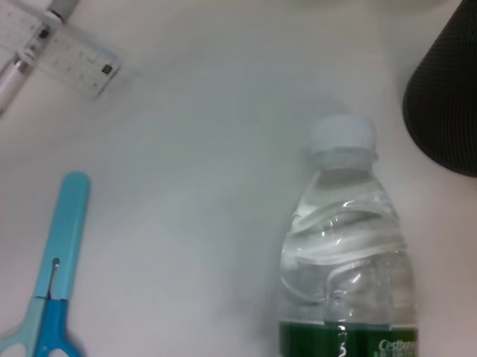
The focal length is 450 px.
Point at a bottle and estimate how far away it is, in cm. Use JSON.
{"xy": [346, 291], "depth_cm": 19.0}
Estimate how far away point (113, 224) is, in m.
0.25
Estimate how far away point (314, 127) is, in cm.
25.4
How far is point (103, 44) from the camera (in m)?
0.28
